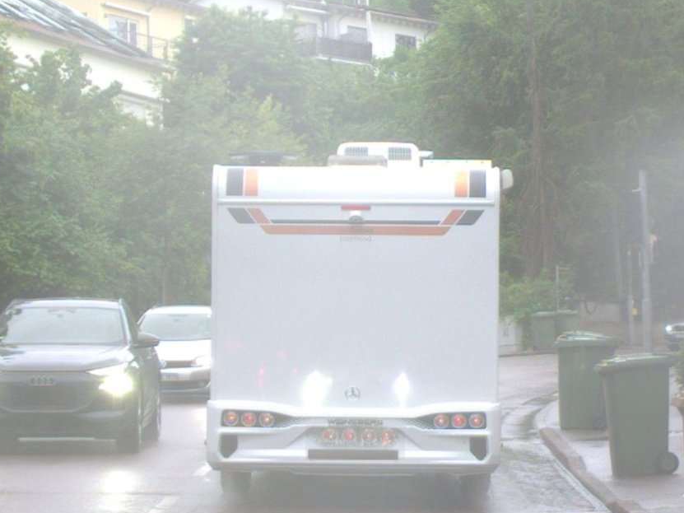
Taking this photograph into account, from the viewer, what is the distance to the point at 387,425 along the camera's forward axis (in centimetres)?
2090

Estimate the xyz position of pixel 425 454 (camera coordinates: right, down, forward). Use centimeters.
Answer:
(63, 146, 2092)

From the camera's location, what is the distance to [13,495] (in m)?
23.1

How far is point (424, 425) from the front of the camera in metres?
20.9

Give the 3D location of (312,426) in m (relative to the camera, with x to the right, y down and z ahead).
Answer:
(-0.22, 1.25, 20.94)

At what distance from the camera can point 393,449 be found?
2098 centimetres

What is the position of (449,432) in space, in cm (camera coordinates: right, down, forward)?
(80, 130, 2089)

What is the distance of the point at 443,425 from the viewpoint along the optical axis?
68.6ft

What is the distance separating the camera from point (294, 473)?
20.9m

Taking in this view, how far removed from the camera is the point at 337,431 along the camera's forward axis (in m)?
20.9

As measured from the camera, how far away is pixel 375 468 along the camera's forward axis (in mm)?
20898

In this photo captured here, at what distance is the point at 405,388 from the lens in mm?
20982
